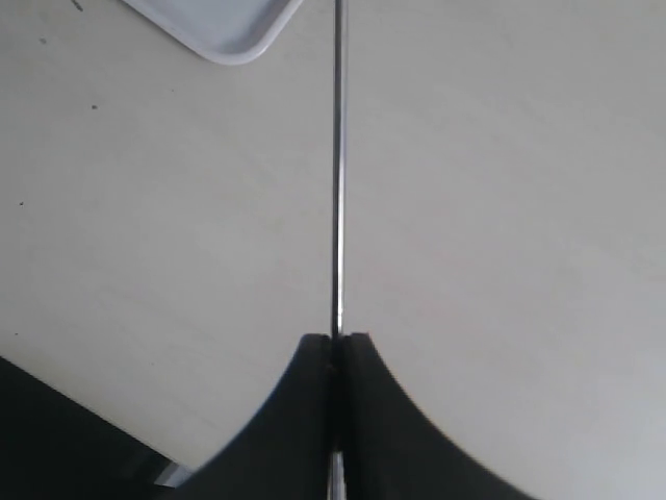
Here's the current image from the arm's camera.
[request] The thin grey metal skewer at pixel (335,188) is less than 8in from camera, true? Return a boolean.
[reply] False
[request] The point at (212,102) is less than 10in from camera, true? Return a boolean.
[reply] False
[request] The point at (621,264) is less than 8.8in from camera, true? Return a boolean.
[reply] False
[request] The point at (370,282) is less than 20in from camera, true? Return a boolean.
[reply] True
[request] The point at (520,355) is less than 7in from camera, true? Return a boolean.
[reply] False
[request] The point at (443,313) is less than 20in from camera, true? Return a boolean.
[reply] True
